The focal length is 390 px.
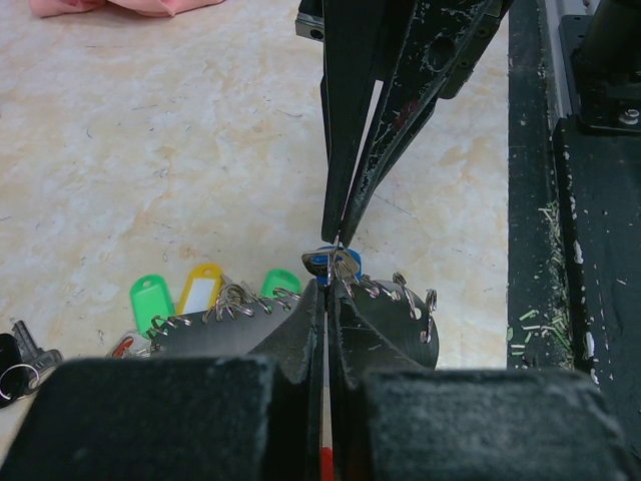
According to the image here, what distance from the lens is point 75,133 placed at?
1.160 feet

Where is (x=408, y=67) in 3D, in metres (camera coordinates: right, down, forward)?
(0.025, -0.052, 0.118)

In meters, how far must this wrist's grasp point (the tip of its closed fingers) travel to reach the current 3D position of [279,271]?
0.10

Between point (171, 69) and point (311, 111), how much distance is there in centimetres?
17.4

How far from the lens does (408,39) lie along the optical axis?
113 mm

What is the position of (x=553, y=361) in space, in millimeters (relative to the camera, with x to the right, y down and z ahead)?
(133, 70, 226)

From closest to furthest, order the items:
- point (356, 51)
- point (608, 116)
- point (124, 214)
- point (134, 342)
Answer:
point (356, 51)
point (134, 342)
point (124, 214)
point (608, 116)

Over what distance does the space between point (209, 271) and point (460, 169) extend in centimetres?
20.0

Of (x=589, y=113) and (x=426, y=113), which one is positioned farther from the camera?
(x=589, y=113)

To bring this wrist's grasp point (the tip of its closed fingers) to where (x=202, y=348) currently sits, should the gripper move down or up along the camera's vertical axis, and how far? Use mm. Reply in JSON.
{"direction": "down", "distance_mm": 30}

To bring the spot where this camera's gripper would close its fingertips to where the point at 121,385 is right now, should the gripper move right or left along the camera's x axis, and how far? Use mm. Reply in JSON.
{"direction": "left", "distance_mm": 18}

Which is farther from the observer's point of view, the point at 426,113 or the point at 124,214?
the point at 124,214

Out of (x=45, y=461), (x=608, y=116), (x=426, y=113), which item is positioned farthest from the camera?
(x=608, y=116)

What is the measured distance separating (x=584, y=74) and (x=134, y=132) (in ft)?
1.34

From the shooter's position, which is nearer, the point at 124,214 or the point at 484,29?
the point at 484,29

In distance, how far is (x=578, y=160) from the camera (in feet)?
0.97

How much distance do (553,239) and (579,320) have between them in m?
0.07

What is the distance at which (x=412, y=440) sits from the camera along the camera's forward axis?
30 mm

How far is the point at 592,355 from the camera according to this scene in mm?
209

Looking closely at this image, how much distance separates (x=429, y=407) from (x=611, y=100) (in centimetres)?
39.6

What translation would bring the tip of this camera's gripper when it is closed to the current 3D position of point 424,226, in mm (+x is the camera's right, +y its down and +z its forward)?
(67, -29, 120)

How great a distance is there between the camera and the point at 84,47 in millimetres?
454

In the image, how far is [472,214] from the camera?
27.4cm

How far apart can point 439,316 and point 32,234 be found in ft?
0.95

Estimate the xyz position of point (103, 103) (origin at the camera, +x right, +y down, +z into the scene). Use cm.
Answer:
(-21.8, -13.5, 38.1)

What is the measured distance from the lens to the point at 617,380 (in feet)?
0.66

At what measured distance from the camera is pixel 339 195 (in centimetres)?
14.5
